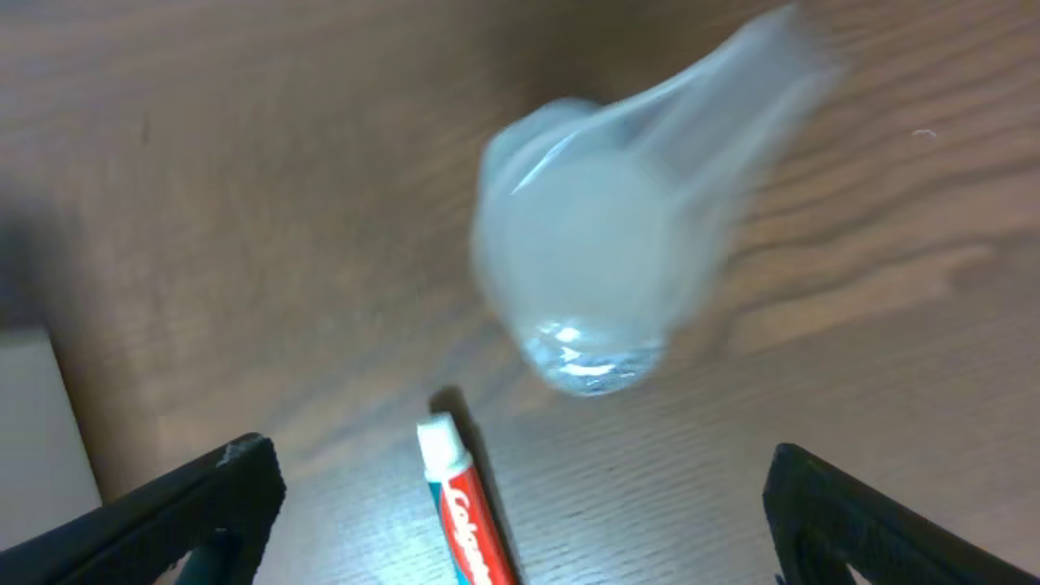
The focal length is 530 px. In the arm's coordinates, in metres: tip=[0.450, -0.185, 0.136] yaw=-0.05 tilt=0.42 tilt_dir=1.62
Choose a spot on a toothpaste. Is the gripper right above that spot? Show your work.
Toothpaste: at (475, 545)
Spot straight below the gripper: (530, 362)
Error right in the image ≈ -0.023 m
Error up in the image ≈ -0.078 m
Image right, in the arm's axes = (cos(yaw), sin(yaw)) = (cos(-0.05), sin(-0.05)) = (0.999, -0.050)
Image up, in the arm's axes = (-sin(yaw), cos(yaw)) = (0.050, 0.999)
Move = error right × image right + error up × image up = -0.023 × (0.999, -0.050) + (-0.078) × (0.050, 0.999) = (-0.027, -0.077) m
Goal = tip + move = (0.450, -0.185) + (-0.027, -0.077) = (0.423, -0.262) m
Length of the move = √((-0.027)² + (-0.077)²) = 0.082 m
Lined up (within 0.02 m)? 0.082 ≥ 0.02, so no
